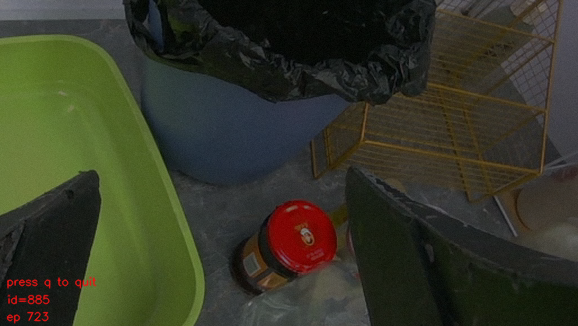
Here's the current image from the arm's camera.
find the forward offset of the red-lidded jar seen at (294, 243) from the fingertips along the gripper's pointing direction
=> 9.0 centimetres in the pointing direction.
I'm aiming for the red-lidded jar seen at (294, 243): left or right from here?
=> I'm going with right.
